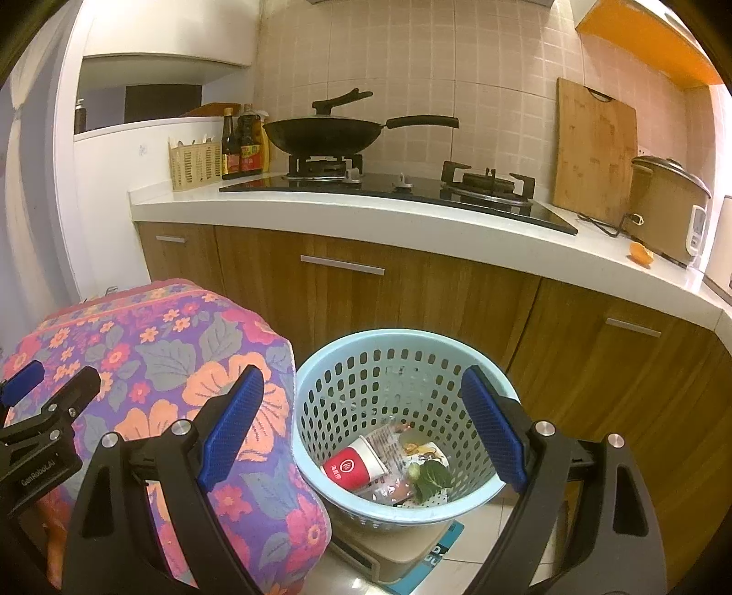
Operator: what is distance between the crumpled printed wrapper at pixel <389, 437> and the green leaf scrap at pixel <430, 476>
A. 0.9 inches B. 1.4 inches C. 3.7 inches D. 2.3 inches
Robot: C. 3.7 inches
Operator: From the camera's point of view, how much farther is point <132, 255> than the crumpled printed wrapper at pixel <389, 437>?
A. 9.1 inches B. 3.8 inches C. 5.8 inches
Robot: A. 9.1 inches
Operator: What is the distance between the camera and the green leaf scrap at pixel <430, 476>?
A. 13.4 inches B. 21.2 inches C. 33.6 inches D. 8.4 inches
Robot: A. 13.4 inches
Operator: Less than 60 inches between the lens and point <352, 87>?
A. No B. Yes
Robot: B. Yes
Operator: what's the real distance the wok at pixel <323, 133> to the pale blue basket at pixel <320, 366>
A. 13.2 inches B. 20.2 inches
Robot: B. 20.2 inches
